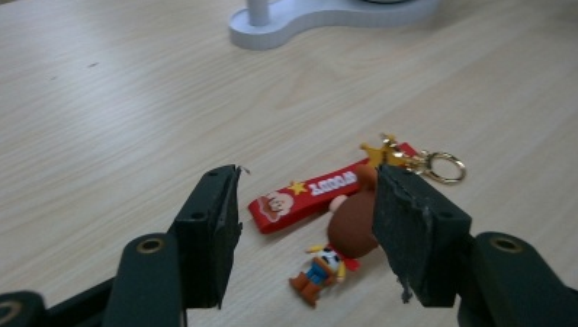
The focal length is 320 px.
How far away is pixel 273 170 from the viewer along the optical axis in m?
0.19

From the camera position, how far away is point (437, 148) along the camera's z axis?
204mm

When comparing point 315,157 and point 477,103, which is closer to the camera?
point 315,157

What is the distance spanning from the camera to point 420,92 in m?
0.24

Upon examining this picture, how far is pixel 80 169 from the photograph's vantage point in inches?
7.71

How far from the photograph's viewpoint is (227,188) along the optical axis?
91 mm

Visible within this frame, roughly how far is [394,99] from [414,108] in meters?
0.02

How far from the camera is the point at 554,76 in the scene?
0.828 feet

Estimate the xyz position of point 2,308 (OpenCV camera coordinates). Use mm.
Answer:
(-50, 25, 53)

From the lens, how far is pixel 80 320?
0.06m

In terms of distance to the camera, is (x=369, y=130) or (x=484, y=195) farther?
(x=369, y=130)

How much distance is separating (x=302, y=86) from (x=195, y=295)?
0.20m

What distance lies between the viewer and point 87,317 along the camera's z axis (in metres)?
0.06

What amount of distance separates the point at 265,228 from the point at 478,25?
0.969ft

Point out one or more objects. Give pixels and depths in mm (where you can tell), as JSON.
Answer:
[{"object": "gold ring", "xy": [443, 166]}, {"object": "keychain", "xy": [337, 210], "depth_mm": 153}]

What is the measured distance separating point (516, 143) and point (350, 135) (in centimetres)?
10.7

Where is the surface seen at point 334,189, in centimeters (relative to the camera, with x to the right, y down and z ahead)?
(2.5, 1.4, 17.5)
